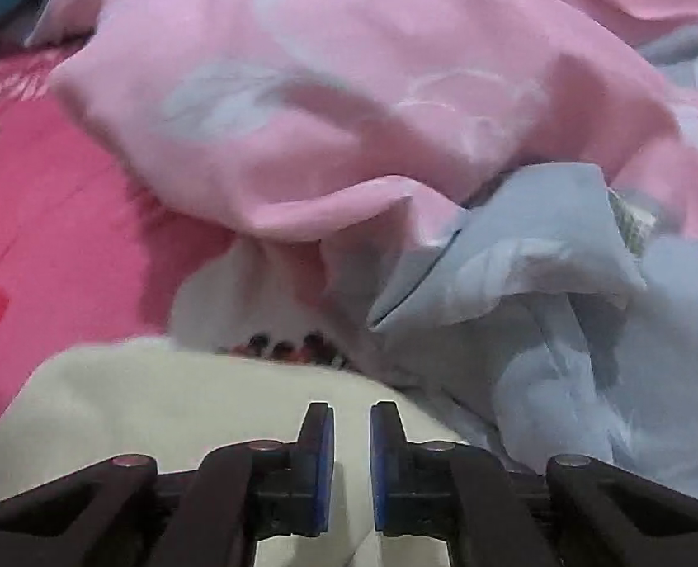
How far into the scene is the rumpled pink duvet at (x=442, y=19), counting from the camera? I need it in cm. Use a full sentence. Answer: The rumpled pink duvet at (x=442, y=19) lies at roughly 17.9 centimetres from the camera.
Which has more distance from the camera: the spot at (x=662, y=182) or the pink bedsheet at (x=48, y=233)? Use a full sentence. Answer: Between the pink bedsheet at (x=48, y=233) and the spot at (x=662, y=182), the more distant from the lens is the pink bedsheet at (x=48, y=233).
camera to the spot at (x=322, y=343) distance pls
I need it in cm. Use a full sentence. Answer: From the viewpoint of this photo, the spot at (x=322, y=343) is 28.0 centimetres away.
